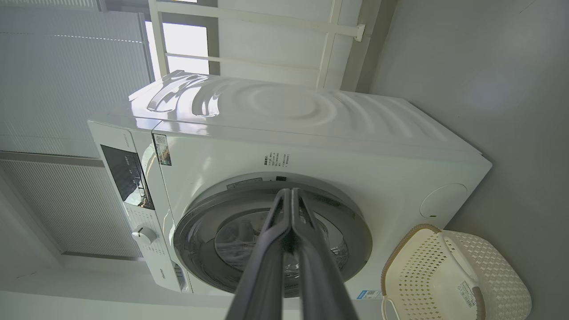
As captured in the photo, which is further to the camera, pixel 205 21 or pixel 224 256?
pixel 205 21

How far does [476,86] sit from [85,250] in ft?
9.371

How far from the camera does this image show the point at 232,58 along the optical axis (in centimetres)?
107.1

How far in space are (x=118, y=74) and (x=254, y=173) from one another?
4.034 ft

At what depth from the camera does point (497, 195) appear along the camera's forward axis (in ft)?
1.452

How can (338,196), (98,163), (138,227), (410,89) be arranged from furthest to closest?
(98,163), (410,89), (138,227), (338,196)

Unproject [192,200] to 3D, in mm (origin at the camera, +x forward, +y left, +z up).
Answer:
(468, 190, -91)

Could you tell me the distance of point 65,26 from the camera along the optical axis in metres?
1.050

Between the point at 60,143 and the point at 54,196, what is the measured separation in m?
0.510

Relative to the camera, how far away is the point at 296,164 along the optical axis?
16.44 inches

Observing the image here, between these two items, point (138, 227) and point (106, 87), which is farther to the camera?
point (106, 87)

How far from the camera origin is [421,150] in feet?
1.404

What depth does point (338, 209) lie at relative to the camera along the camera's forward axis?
0.419 meters

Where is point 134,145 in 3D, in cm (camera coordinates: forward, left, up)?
(41.2, 27.8, 2.3)

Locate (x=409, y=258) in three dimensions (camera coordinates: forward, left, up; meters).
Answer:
(0.565, -0.338, -0.265)

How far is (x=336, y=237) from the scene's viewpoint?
495mm

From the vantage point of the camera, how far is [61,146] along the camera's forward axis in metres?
1.411

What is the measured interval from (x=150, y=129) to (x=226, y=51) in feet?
2.685

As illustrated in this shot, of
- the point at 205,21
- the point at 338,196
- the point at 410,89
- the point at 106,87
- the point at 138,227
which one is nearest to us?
the point at 338,196

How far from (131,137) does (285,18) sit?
0.852 meters

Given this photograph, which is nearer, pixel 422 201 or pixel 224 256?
pixel 422 201

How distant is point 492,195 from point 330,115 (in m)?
0.391

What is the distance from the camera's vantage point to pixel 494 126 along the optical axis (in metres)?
0.457
